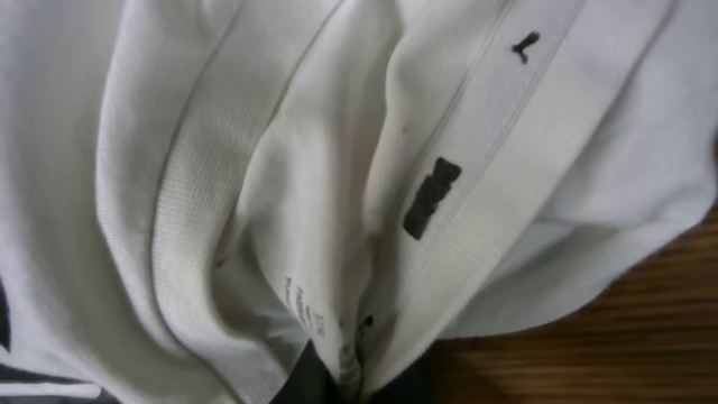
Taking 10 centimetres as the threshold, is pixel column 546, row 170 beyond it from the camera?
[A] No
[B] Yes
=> A
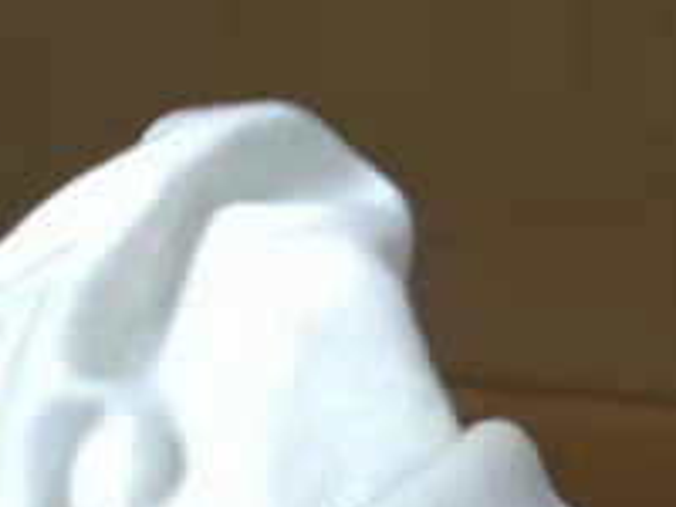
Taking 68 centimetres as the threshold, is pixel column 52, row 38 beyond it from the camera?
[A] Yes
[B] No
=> B
